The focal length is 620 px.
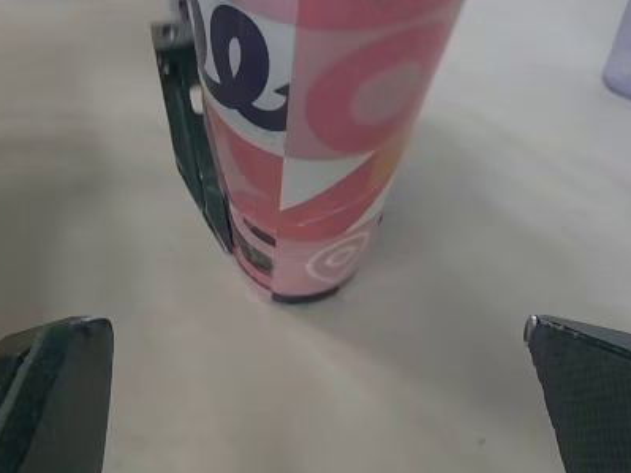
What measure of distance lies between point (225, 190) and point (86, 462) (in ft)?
0.44

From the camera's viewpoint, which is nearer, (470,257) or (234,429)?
(234,429)

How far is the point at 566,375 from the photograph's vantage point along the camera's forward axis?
93 mm

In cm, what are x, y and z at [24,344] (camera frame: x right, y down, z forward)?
(-3.6, 1.3, 7.3)

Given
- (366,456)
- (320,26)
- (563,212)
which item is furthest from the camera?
(563,212)

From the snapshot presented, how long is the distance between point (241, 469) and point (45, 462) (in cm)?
12.2

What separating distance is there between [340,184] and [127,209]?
0.14m

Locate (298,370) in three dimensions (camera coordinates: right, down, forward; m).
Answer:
(-0.006, 0.046, 0.211)

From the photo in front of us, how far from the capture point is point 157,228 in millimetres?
270

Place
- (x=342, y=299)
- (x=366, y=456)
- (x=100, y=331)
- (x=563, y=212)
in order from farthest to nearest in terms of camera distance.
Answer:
1. (x=563, y=212)
2. (x=342, y=299)
3. (x=366, y=456)
4. (x=100, y=331)

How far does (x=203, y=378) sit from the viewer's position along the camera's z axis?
20.4cm

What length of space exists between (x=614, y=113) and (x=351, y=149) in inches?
12.14

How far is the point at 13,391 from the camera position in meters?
0.06

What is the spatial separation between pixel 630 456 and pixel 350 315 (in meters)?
0.16

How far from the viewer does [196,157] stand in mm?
226

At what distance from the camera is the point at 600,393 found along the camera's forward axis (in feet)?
0.28

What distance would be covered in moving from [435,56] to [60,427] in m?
0.12

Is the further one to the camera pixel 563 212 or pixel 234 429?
pixel 563 212

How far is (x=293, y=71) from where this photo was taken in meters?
0.14

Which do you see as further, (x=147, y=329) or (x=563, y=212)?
(x=563, y=212)

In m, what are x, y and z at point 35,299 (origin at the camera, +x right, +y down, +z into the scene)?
(-0.108, 0.024, 0.229)

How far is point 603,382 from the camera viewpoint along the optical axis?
83 millimetres

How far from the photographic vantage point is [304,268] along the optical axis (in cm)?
21.4
